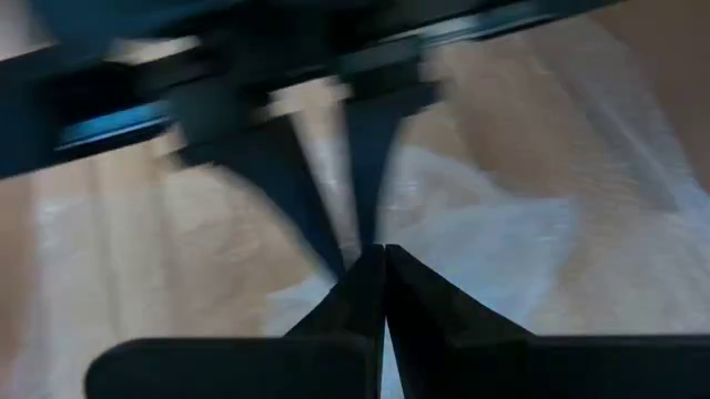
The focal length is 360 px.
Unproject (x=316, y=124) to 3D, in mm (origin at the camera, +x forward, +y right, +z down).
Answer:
(295, -31, -63)

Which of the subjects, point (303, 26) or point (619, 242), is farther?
point (619, 242)

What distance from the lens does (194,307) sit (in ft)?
0.796

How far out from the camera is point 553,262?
0.278 m

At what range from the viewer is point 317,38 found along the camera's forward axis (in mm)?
94

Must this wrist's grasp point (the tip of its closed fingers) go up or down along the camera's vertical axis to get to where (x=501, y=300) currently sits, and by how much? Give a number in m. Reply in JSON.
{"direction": "down", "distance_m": 0.055}

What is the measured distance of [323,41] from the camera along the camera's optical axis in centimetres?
9.5

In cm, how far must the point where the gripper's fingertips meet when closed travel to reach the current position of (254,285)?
16.8

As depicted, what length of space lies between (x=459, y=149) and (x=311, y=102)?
0.131 metres

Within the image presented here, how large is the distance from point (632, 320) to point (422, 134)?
21.5 centimetres

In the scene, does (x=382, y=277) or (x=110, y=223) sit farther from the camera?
(x=110, y=223)

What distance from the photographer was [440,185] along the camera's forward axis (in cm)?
29.0

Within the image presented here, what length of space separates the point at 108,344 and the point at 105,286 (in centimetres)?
3.8

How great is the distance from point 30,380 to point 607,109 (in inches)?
18.55

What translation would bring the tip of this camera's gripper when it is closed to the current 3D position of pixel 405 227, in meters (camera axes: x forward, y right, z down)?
(0.166, 0.028, 0.002)

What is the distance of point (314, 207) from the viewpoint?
0.379ft

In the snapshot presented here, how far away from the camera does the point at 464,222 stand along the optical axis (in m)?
0.281

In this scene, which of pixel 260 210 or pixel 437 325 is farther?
pixel 260 210

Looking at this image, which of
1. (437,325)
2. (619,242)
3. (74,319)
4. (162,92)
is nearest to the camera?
(437,325)

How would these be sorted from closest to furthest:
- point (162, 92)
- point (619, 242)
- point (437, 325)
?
point (437, 325), point (162, 92), point (619, 242)

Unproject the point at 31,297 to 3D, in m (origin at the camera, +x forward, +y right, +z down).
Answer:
(0.235, -0.213, 0.064)

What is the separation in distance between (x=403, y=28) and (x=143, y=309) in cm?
24.1

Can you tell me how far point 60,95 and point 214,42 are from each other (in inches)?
1.82

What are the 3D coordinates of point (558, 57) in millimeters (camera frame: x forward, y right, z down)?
(334, 190, -135)

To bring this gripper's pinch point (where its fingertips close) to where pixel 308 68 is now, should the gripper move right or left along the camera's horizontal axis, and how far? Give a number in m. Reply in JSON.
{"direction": "left", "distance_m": 0.023}

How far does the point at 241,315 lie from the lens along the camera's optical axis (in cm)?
24.4

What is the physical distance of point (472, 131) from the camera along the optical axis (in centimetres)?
30.9
